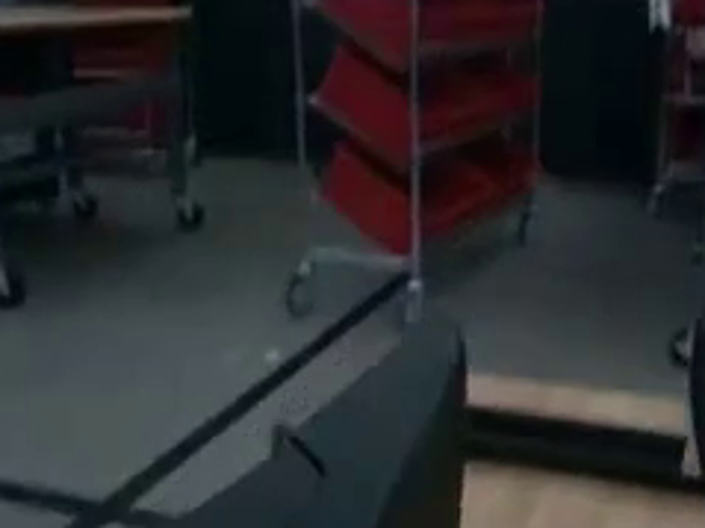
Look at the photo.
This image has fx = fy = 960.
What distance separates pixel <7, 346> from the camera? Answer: The z-distance from the camera to pixel <7, 346> is 3.41 meters.
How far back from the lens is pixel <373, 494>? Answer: The image puts pixel <373, 494> at a depth of 0.07 meters.
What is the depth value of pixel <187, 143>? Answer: The image puts pixel <187, 143> at a depth of 5.07 meters.
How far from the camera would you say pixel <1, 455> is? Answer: Seen from the camera, pixel <1, 455> lies at a depth of 2.67 meters.
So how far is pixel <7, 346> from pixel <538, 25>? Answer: Going straight from pixel <7, 346> to pixel <538, 25> covers 2.57 meters.
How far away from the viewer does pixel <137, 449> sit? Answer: Pixel <137, 449> lies at roughly 2.67 meters from the camera.
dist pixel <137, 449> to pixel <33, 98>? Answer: Pixel <33, 98> lies at a distance from pixel <137, 449> of about 1.86 meters.
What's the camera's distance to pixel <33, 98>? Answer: The depth of pixel <33, 98> is 3.97 meters.
